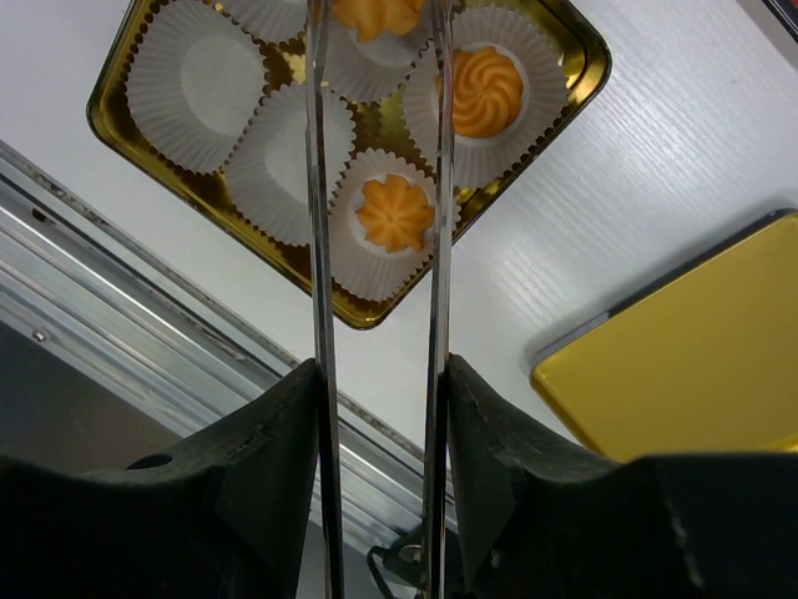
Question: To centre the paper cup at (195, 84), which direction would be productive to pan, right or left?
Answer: left

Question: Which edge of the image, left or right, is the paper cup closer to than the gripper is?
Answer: left

